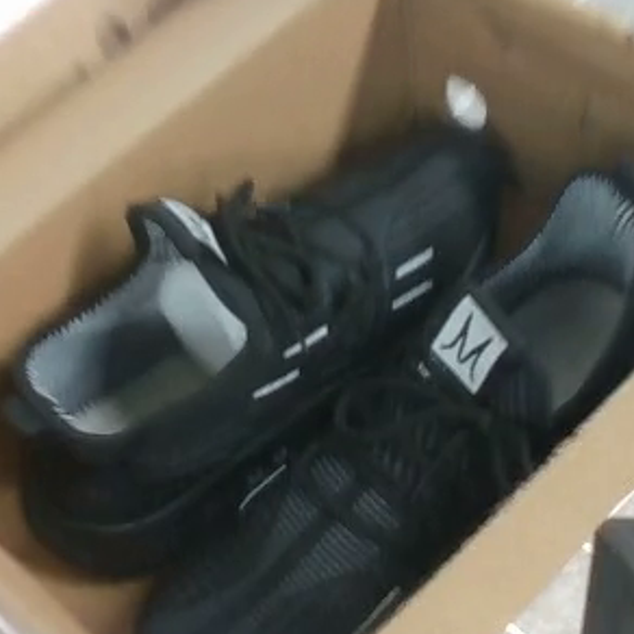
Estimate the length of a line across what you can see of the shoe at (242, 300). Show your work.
Actual span ≈ 23.7 cm
Opposite edges: (29, 519), (391, 148)
Apparent span = √((391 - 29)² + (519 - 148)²) = 518 px
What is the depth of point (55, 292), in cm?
55.0
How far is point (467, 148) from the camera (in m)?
0.591
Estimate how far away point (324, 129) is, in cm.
61.8
